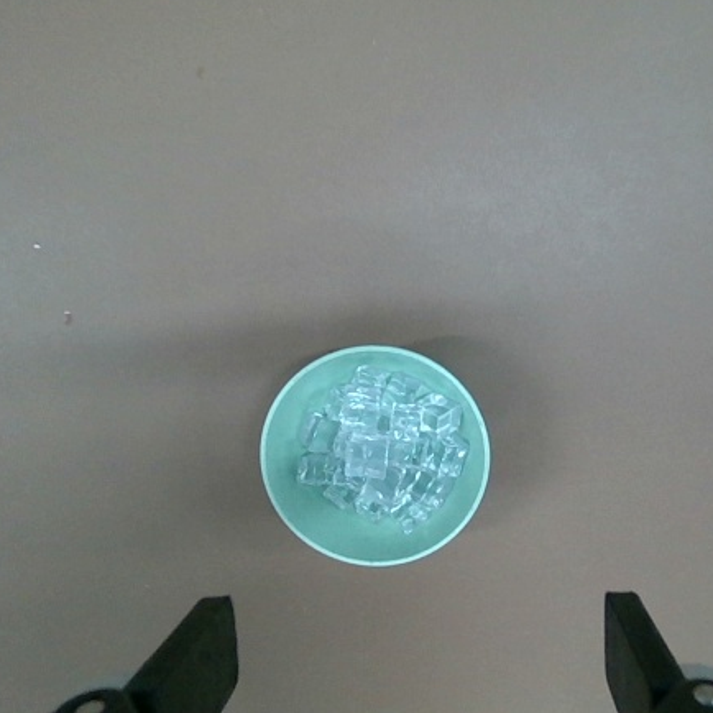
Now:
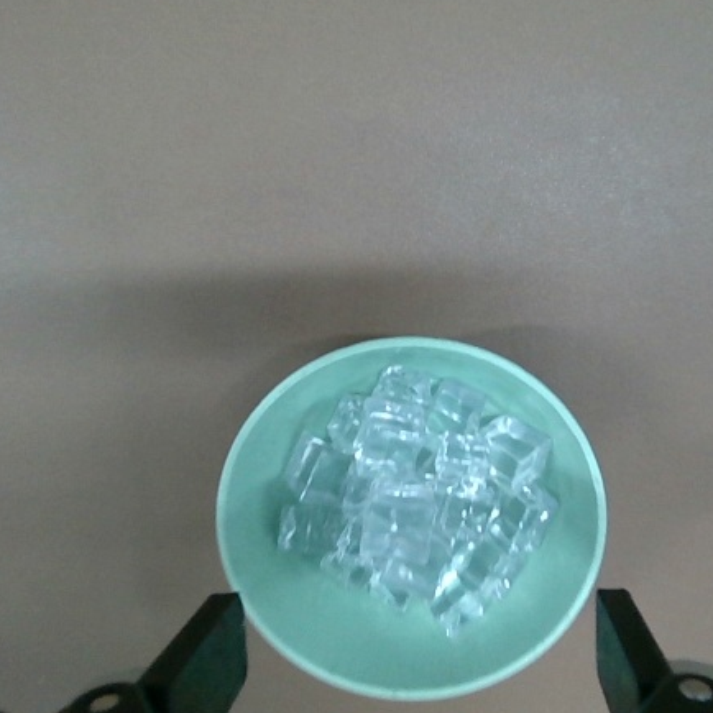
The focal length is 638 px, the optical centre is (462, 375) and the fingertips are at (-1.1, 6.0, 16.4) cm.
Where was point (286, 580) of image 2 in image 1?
[303, 503]
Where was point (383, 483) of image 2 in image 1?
[358, 437]
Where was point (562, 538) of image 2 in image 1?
[472, 467]
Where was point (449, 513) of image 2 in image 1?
[399, 453]
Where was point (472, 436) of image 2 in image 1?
[411, 404]
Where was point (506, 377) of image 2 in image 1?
[431, 370]
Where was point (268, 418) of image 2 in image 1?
[285, 402]
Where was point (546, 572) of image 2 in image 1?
[462, 487]
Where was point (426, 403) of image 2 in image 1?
[382, 386]
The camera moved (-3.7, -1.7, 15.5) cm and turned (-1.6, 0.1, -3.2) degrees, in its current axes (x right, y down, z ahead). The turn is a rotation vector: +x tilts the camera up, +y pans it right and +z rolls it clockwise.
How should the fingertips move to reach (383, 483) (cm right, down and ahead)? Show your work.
Match in image 1: (358, 437)
Lens distortion: small
With the camera's turn undone = (358, 437) rotated by (1.6, -0.1, 3.2) degrees = (354, 413)
Parallax in y = 413 - 483 = -70 px
Pixels from centre = 413 - 375 = 38 px
Depth = (focal length * move down - pixels from centre * move ahead) / parallax = (638 * (-1.7) - 38 * 15.5) / (-70) = (-1084.6 - 589) / (-70) = -1673.6 / (-70) = 23.9 cm
Right of the camera = (x - centre x) * depth / focal length = (383 - 462) * 23.9 / 638 = -3.0 cm
Down from the camera = (y - centre y) * depth / focal length = (483 - 375) * 23.9 / 638 = 4.0 cm
From the fingertips = (right, down, depth) - fingertips = (-3.0, 4.0, 23.9) - (-1.1, 6.0, 16.4) = (-1.9, -2.0, 7.5) cm
Is that point where the fingertips would close? no
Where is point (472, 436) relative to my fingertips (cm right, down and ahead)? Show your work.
Match in image 1: (411, 404)
Lens distortion: small
With the camera's turn undone = (411, 404) rotated by (1.6, -0.1, 3.2) degrees = (409, 383)
Parallax in x = 409 - 472 = -63 px
Pixels from centre = 409 - 462 = -53 px
Depth = (focal length * move right - pixels from centre * move ahead) / parallax = (638 * (-3.7) - (-53) * 15.5) / (-63) = (-2360.6 - (-821.5)) / (-63) = -1539.1 / (-63) = 24.4 cm
Right of the camera = (x - centre x) * depth / focal length = (472 - 462) * 24.4 / 638 = 0.4 cm
Down from the camera = (y - centre y) * depth / focal length = (436 - 375) * 24.4 / 638 = 2.3 cm
From the fingertips = (right, down, depth) - fingertips = (0.4, 2.3, 24.4) - (-1.1, 6.0, 16.4) = (1.5, -3.7, 8.0) cm
Is that point where the fingertips would close? no
